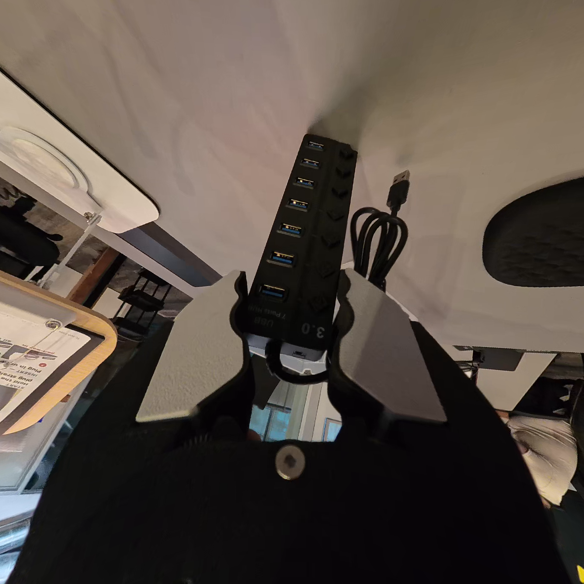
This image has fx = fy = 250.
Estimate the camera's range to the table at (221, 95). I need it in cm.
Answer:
19.0
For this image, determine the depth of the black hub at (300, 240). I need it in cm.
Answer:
13.6
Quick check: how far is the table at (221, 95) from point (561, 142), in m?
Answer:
0.241
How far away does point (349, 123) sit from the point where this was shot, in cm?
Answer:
18.5
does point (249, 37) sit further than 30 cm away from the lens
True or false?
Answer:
False.
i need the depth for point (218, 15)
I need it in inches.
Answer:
5.9
